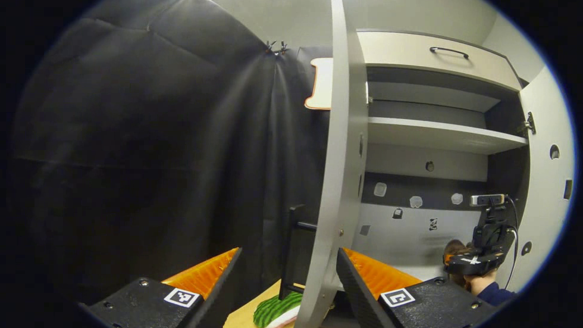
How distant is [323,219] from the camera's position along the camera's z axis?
15.4cm

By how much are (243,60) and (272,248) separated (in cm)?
95.7

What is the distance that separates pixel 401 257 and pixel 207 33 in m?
1.15

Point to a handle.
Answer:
(450, 50)

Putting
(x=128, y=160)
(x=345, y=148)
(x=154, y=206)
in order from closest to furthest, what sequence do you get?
(x=345, y=148) < (x=128, y=160) < (x=154, y=206)

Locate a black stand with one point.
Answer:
[294, 247]

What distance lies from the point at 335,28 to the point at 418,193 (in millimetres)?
607

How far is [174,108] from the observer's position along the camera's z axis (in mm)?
449

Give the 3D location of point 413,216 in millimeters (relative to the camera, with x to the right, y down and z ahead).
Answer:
(418, 203, 532)

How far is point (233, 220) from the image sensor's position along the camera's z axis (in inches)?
27.28

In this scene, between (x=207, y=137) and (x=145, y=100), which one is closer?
(x=145, y=100)

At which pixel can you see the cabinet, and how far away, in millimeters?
[434,134], 381 millimeters

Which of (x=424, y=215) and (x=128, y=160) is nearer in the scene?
(x=128, y=160)

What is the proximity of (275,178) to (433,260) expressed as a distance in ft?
2.52

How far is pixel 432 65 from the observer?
0.31m

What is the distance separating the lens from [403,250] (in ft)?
1.73

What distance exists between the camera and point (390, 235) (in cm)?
55.7

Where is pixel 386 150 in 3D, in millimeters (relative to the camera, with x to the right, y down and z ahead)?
(331, -55, 599)

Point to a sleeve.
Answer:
(491, 292)

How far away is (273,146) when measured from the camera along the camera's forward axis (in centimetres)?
84.3

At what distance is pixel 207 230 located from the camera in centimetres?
57.6
